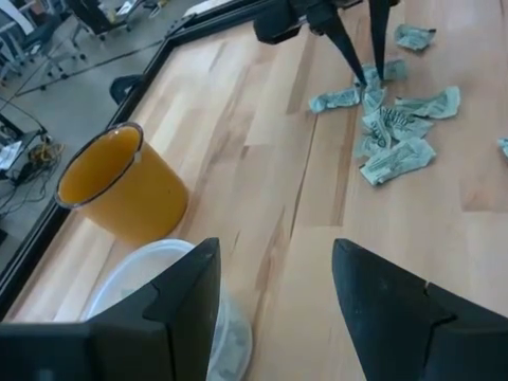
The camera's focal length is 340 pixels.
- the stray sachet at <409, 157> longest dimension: 5.9 centimeters
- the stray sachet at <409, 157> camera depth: 29.0 centimeters
